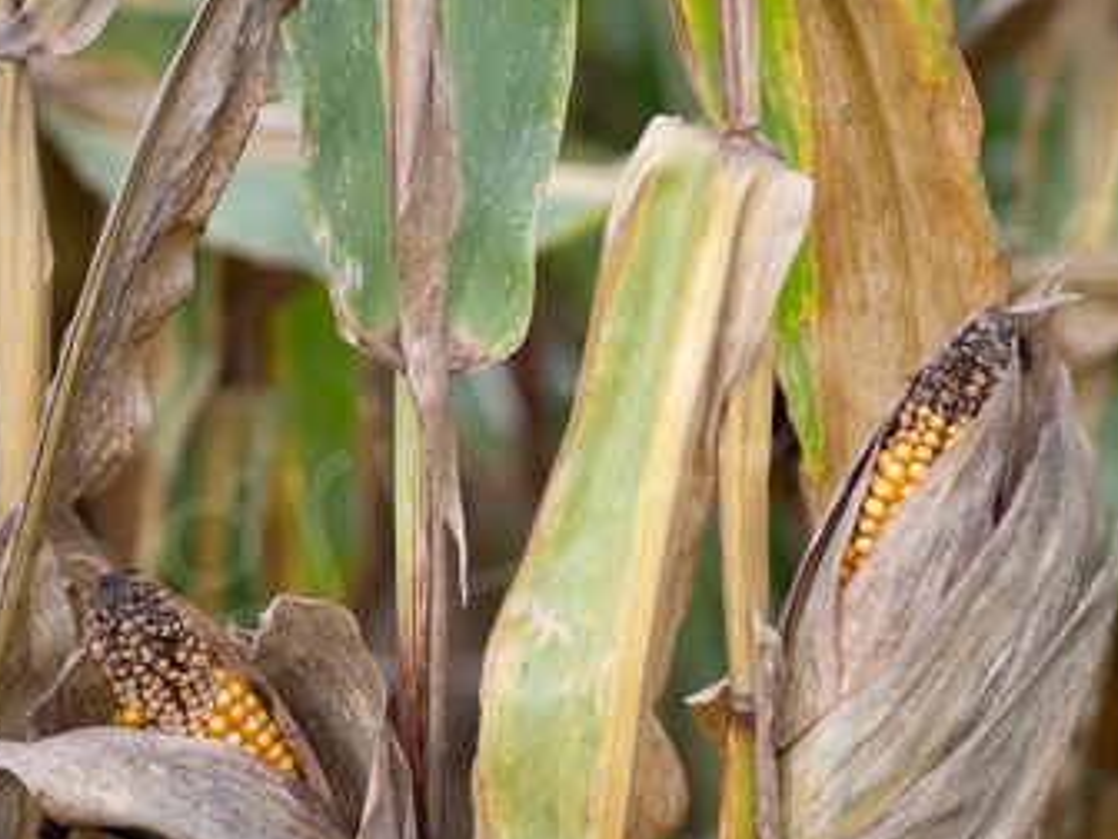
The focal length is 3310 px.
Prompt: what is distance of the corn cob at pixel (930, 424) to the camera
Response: 1.022 m

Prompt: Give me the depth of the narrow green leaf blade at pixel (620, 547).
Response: 1.009 m

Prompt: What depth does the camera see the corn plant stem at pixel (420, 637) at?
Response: 1.043 m

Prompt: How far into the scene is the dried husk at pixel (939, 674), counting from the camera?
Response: 1.015 m

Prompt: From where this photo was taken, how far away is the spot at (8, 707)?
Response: 1.096 m

